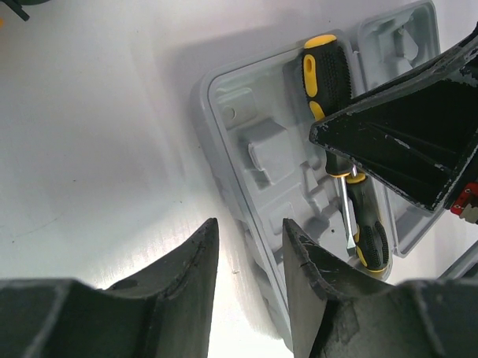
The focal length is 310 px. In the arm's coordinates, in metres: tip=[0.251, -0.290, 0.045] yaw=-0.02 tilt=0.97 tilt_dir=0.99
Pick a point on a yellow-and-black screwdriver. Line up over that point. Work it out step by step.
Yellow-and-black screwdriver: at (326, 71)
Going straight down, the gripper lands at: (211, 216)
Error right in the picture ≈ 0.054 m
Error up in the picture ≈ 0.082 m
Picture right, in the arm's axes = (cos(yaw), sin(yaw)) = (cos(-0.02), sin(-0.02)) = (1.000, -0.020)
Picture up, in the arm's axes = (-sin(yaw), cos(yaw)) = (0.020, 1.000)
Move = error right × picture right + error up × picture up = 0.054 × (1.000, -0.020) + 0.082 × (0.020, 1.000) = (0.056, 0.081) m
New position = tip + move = (0.251, -0.290) + (0.056, 0.081) = (0.307, -0.209) m
Length of the move = √(0.056² + 0.081²) = 0.098 m
Lined up to begin with (within 0.02 m)? 0.098 ≥ 0.02, so no
